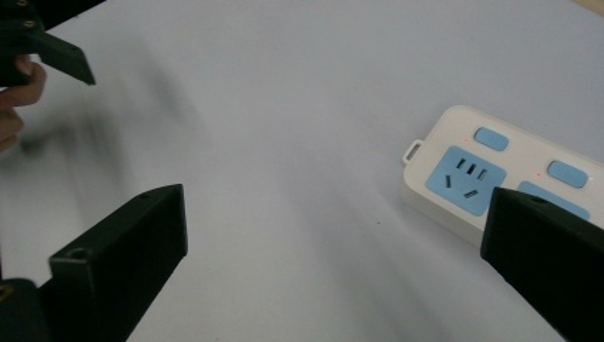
| excess range of the spot at (425, 26) relative to the spot at (393, 245) | 0.072 metres |
| the strip seen at (499, 177) depth estimate | 0.174 metres |
| the spot at (299, 111) z distance from camera | 0.255 metres |
| dist the strip seen at (499, 177) to the spot at (425, 26) | 0.161 metres |
